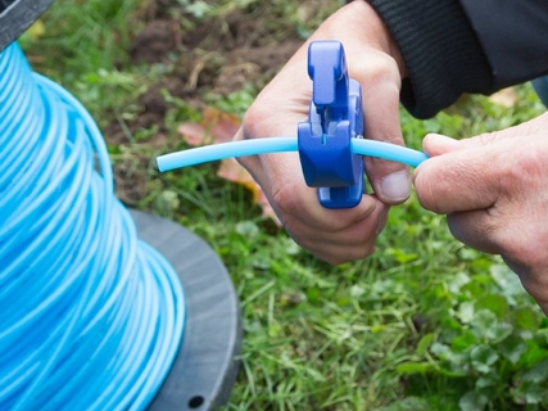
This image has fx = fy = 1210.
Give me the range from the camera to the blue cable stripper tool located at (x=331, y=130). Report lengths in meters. 0.587 m.
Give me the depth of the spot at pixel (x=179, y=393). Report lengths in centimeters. Depth: 89.8 cm.
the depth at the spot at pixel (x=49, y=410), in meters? Its depth is about 0.834 m.
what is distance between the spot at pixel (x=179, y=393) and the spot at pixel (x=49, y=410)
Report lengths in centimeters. It comes to 10.2 cm.
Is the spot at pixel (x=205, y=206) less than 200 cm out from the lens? Yes
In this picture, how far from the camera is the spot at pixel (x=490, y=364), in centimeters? The camera is 88.2 cm from the spot at pixel (x=490, y=364).
